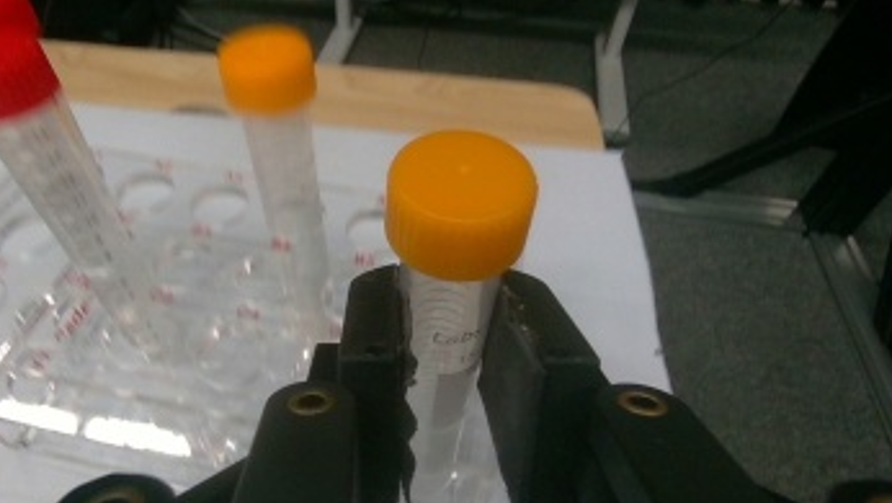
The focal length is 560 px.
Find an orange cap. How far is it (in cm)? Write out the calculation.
Pixel: (462, 179)
Edge pixels: (460, 132), (460, 279)
Span in pixels = 279 - 132 = 147 px
True span: about 1.8 cm
Depth = focal length * true span / span in pixels = 560 * 1.8 / 147 = 6.9 cm
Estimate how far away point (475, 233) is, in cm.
6.1
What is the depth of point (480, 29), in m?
1.664
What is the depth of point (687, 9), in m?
1.792
